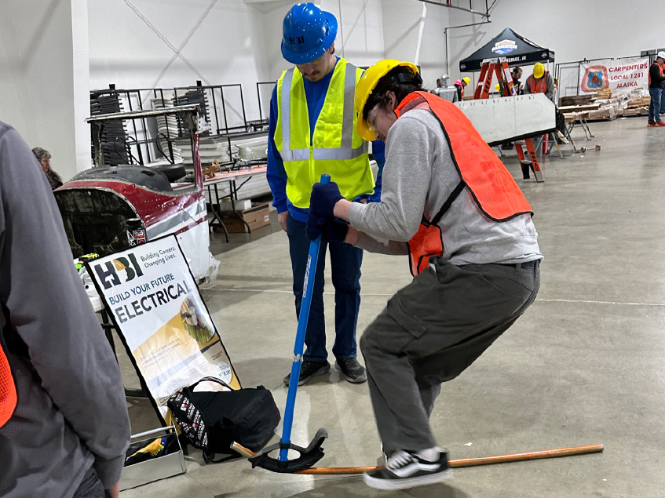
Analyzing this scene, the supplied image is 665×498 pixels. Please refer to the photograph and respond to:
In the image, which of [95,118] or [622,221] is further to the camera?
[622,221]

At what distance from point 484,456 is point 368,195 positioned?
1538mm

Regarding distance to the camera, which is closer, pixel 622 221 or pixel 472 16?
pixel 622 221

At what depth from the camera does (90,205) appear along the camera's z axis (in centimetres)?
408

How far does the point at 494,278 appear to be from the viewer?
6.68 feet

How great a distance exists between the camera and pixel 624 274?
5006 mm

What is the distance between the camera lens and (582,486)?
243 centimetres

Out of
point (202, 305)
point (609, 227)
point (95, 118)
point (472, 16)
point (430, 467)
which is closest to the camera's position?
point (430, 467)

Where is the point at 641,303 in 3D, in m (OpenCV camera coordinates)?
(2.31, 0.41, 4.35)

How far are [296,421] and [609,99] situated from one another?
2143 cm

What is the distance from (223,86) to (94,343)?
1192 centimetres

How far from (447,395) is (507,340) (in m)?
0.88

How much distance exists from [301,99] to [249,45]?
1079 centimetres

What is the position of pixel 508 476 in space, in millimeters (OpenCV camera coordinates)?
(771, 999, 2540)

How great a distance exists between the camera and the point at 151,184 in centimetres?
438

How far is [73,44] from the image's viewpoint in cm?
694

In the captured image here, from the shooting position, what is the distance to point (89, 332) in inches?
40.1

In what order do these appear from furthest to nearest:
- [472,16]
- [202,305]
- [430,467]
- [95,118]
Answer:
[472,16], [95,118], [202,305], [430,467]

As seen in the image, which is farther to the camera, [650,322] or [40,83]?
[40,83]

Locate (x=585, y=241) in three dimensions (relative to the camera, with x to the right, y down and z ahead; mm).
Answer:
(2652, -74, 6086)

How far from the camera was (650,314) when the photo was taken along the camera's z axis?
13.5 ft

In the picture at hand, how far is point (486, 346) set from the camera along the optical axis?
2274 millimetres

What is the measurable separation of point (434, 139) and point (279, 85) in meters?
1.62
